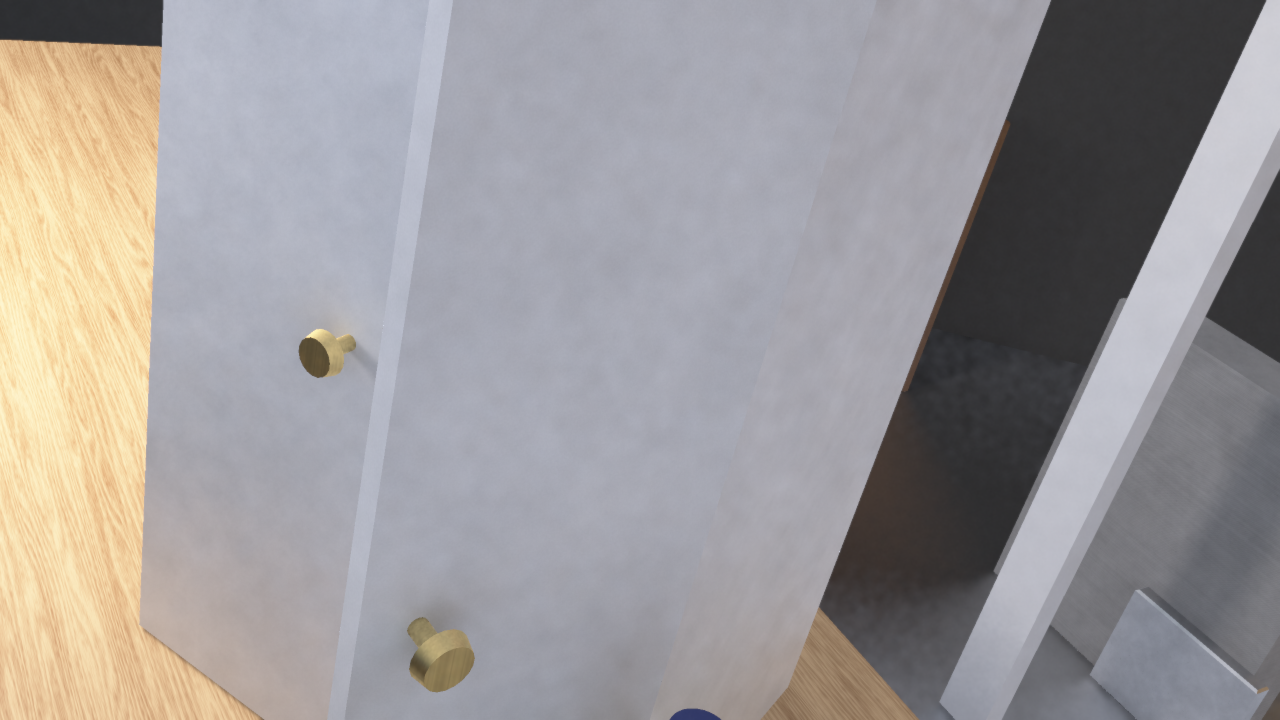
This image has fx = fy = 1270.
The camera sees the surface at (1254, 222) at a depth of 3180 mm.
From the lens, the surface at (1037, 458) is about 2916 mm away.
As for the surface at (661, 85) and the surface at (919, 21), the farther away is the surface at (919, 21).
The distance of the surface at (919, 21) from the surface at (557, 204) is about 220 mm.
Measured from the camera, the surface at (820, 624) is 1135 mm away.
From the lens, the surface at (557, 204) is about 466 mm away.
